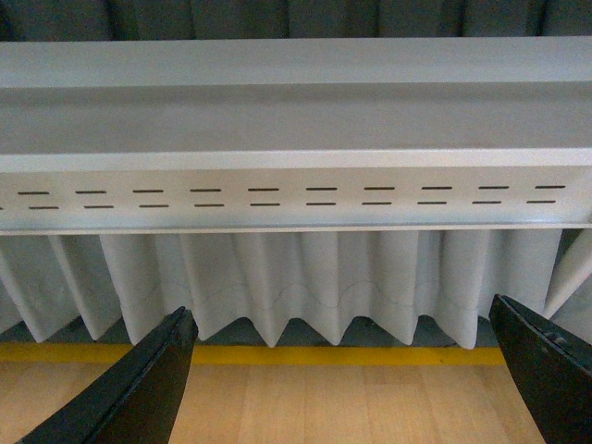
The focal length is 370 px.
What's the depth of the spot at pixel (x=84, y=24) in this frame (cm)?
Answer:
About 48.5 centimetres.
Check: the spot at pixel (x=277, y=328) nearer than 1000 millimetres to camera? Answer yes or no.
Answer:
yes
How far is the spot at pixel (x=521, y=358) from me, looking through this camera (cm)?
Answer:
I'd say 8.6 centimetres.
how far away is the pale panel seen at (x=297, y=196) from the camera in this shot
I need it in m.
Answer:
Approximately 0.583 metres.
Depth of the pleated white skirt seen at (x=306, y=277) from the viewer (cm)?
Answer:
Looks like 76.7 centimetres.
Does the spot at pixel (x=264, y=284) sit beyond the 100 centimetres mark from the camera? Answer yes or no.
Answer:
no
